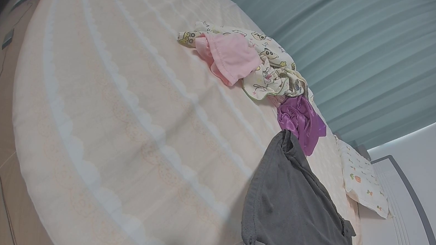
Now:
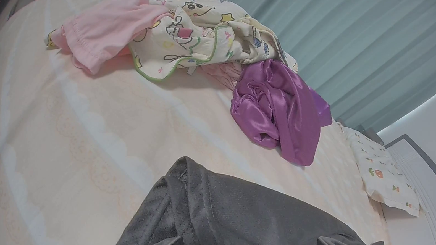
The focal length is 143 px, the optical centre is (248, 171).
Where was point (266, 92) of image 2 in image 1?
[297, 115]
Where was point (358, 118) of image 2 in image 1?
[353, 134]
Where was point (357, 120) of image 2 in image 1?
[352, 136]
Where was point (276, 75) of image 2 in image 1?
[302, 106]
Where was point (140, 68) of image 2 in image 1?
[244, 88]
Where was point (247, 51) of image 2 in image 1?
[291, 90]
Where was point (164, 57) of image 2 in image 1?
[253, 85]
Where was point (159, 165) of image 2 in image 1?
[262, 138]
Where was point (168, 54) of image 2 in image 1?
[256, 84]
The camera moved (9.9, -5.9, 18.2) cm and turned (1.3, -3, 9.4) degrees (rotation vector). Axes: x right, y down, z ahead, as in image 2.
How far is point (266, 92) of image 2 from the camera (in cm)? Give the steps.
In image 1: (297, 115)
Lens distortion: too large to triangulate
Depth by eye ≈ 17.0 cm
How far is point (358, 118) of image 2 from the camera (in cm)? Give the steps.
In image 1: (353, 134)
Lens distortion: too large to triangulate
Depth by eye ≈ 115.7 cm
